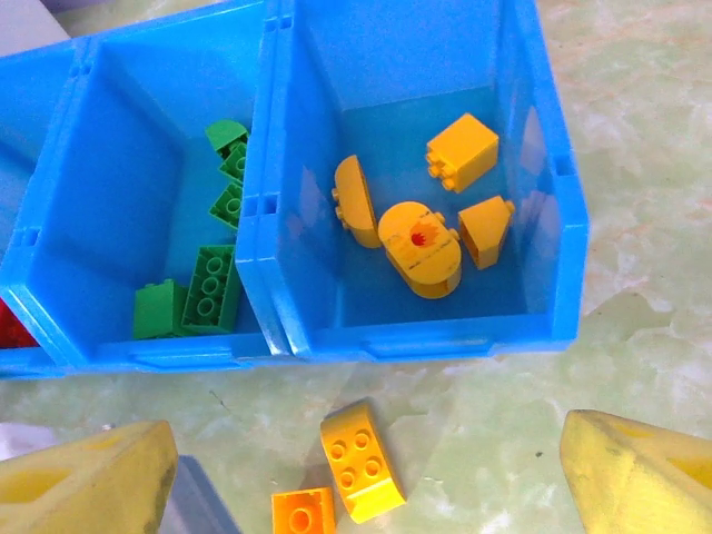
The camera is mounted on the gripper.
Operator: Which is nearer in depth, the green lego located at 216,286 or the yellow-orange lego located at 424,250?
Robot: the yellow-orange lego
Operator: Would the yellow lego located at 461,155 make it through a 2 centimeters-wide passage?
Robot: no
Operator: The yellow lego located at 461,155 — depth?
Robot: approx. 29.8 centimeters
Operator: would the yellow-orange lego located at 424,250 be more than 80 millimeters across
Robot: no
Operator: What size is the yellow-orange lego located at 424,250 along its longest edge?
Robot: approx. 6.8 centimeters
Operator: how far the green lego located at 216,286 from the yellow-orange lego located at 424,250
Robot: approx. 15.8 centimeters
